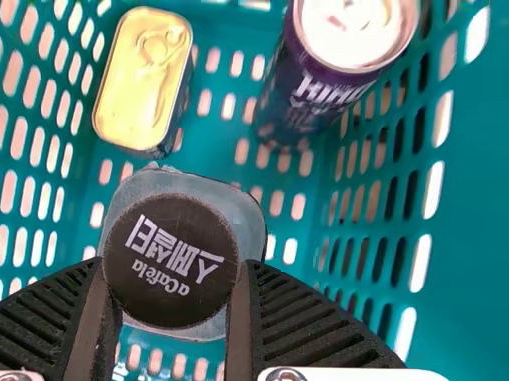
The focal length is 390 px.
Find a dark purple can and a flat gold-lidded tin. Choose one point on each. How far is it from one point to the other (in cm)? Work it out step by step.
Dark purple can: at (311, 90), depth ≈ 19.3 cm
Flat gold-lidded tin: at (143, 80), depth ≈ 27.9 cm
Offset across the image ≈ 10.4 cm
Depth offset = 27.9 − 19.3 = 8.6 cm
Distance = √(offset across the image² + depth offset²) = √(10.4² + 8.6²) = 13.5 cm
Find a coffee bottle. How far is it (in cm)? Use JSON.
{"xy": [172, 262], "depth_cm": 10.9}
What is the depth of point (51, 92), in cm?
26.4
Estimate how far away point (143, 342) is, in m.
0.325
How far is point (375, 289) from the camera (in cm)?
20.9
